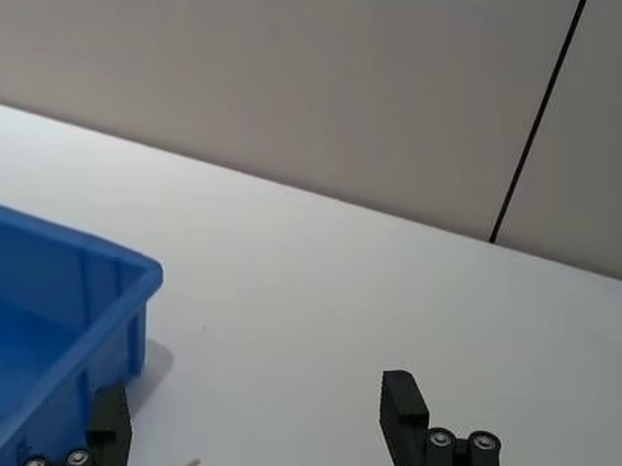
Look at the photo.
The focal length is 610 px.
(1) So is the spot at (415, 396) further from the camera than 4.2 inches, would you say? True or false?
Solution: True.
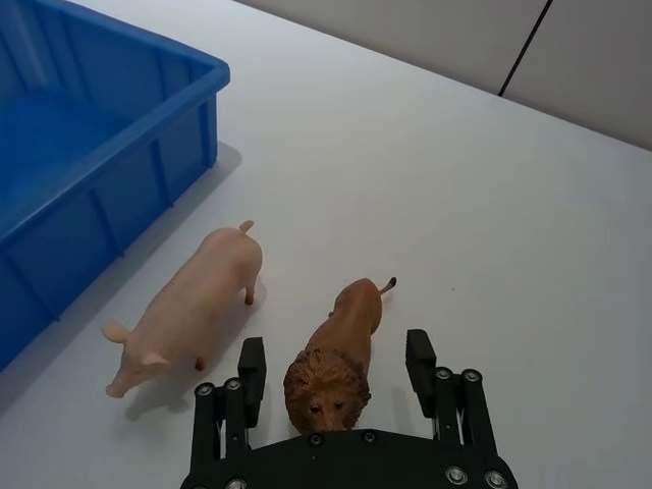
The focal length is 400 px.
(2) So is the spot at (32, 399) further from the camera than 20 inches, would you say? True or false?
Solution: False.
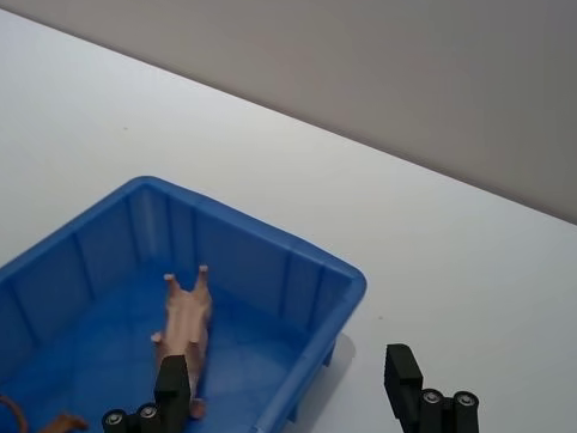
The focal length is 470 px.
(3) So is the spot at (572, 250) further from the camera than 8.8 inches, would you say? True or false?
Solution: True.
